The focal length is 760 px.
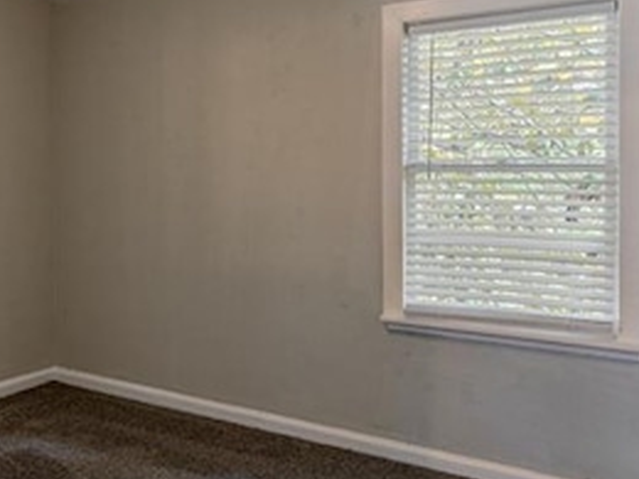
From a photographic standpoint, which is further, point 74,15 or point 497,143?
point 74,15

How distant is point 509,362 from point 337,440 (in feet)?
2.98

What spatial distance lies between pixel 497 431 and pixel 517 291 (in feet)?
2.00

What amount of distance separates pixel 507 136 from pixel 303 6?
1156 millimetres

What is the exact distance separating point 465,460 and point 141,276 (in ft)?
6.35

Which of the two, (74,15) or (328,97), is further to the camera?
(74,15)

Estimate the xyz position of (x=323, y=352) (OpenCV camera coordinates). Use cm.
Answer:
(-1, 55, 386)

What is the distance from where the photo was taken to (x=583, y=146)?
10.7ft

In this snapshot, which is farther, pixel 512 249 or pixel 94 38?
pixel 94 38

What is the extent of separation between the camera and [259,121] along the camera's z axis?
12.8ft

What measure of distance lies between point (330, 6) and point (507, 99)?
940 millimetres

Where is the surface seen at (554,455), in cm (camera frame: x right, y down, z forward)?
(90, 86, 344)

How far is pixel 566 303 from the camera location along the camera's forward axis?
3.36m

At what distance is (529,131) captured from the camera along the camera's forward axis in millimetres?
3345

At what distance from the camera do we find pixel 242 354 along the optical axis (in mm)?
4078

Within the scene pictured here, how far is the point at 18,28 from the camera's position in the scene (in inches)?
165

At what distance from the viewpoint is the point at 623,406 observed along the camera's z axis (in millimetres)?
3311

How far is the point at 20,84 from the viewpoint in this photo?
4.25m

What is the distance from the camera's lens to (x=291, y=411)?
13.0 ft

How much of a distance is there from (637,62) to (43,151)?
318cm

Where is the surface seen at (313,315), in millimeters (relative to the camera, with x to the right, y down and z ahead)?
(-57, 370, 3873)
